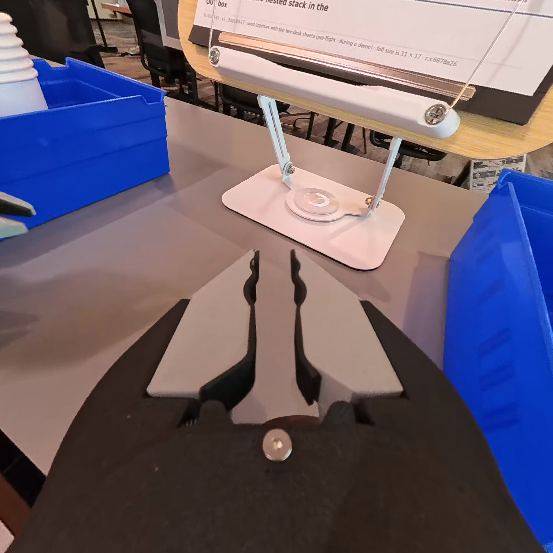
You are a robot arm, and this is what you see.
**Question:** depth from camera for the grey table at <115, 283>
**Answer:** 8.9 inches

**Question:** How much distance separates the camera from the spot at <442, 108>?
**Answer:** 6.1 inches

**Question:** which one closer to camera, the white document stand at <316, 213> or the printed sheet at <379, 20>?
**Answer:** the printed sheet

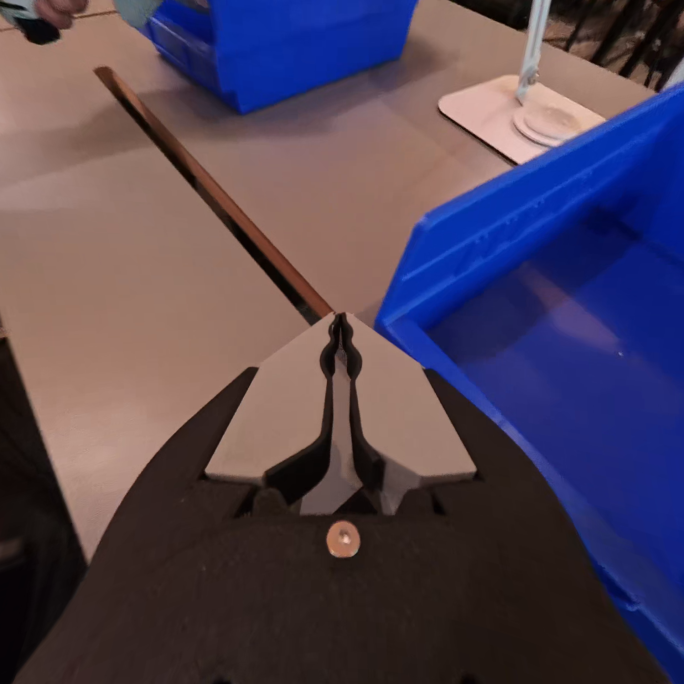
**Question:** depth from camera for the desk at <148, 296>
**Answer:** 8.0 inches

**Question:** How much distance separates the camera from the empty blue bin at <555, 333>?
**Answer:** 8.1 inches

**Question:** which one closer to camera, the spot at <379, 253> or the spot at <513, 496>?
**Answer:** the spot at <513, 496>

